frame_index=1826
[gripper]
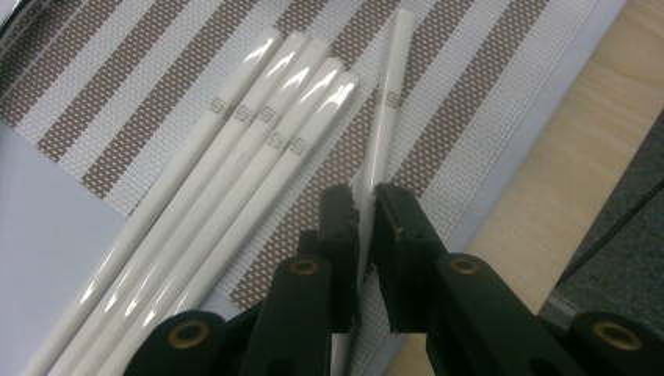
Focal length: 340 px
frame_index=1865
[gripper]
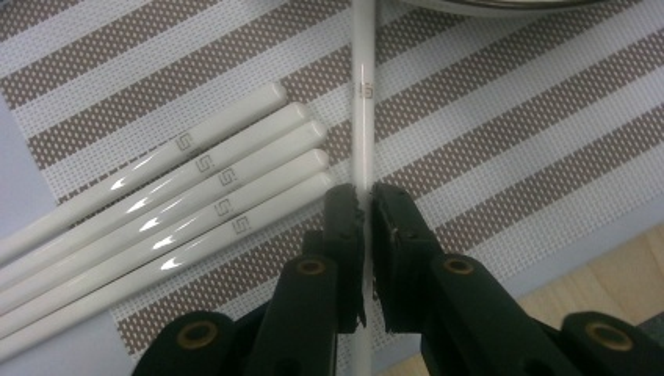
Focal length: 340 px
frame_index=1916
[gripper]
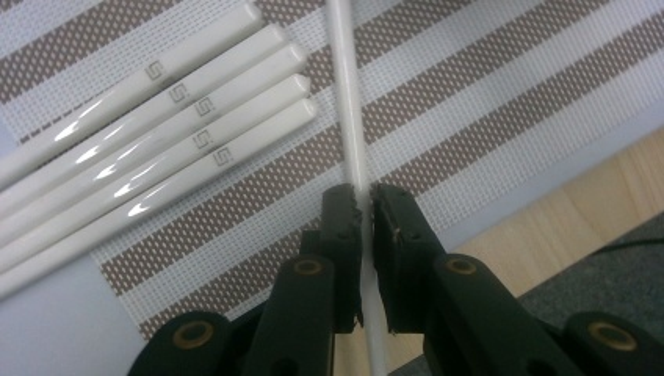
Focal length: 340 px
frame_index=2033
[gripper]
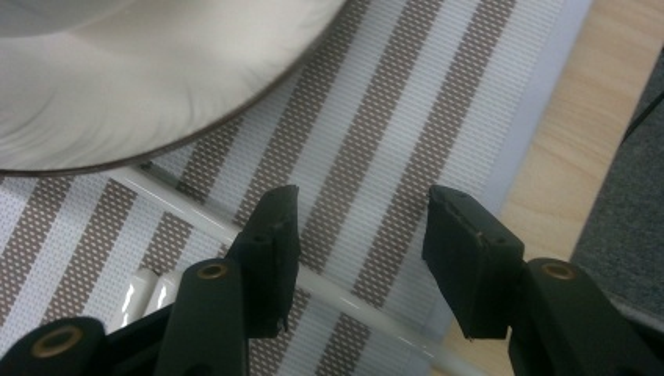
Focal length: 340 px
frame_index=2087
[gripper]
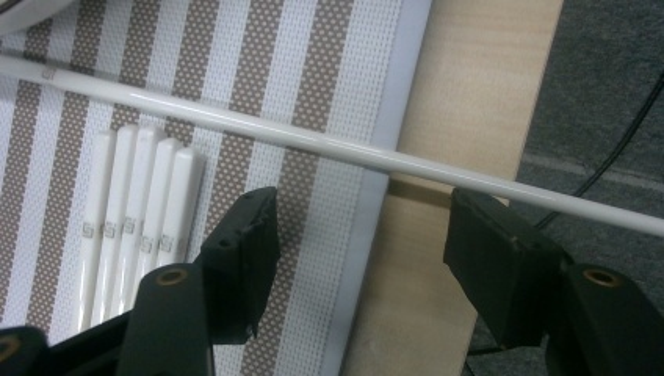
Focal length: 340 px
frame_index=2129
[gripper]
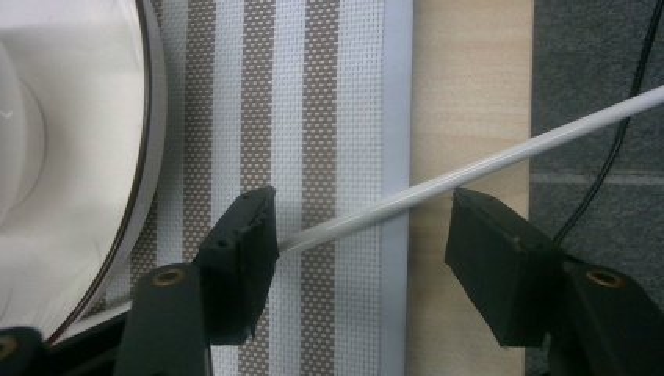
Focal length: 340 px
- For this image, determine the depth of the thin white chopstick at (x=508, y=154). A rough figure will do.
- ~0.11 m
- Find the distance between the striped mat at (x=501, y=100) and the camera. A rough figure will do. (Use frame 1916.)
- ~0.11 m
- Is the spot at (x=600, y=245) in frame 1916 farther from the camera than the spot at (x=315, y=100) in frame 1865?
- Yes
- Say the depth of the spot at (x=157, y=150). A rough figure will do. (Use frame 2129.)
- ~0.10 m
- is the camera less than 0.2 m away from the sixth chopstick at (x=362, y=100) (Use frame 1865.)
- Yes
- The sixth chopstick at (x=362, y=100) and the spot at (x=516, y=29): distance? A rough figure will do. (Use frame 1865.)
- ~0.06 m
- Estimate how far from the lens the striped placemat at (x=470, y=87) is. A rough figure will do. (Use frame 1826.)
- ~0.12 m
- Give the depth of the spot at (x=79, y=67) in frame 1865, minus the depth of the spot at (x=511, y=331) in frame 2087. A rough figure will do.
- 0.05 m
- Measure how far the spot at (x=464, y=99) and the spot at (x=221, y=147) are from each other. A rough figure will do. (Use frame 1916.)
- ~0.08 m
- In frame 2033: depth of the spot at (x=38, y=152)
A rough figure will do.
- ~0.09 m
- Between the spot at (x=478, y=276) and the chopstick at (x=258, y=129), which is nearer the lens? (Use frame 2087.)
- The spot at (x=478, y=276)
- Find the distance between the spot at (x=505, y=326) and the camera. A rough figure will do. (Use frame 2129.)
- ~0.07 m
